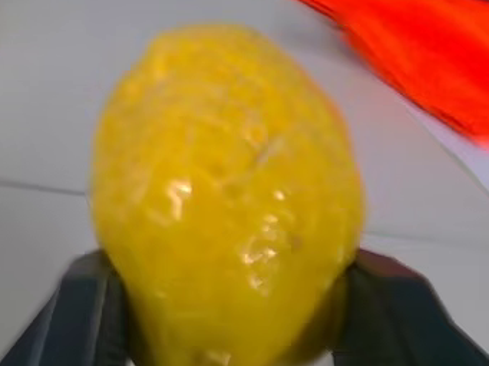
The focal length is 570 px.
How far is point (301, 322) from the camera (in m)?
0.08
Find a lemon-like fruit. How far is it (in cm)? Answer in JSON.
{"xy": [228, 198], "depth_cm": 7.4}
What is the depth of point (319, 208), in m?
0.08
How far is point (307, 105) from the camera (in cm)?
8.5
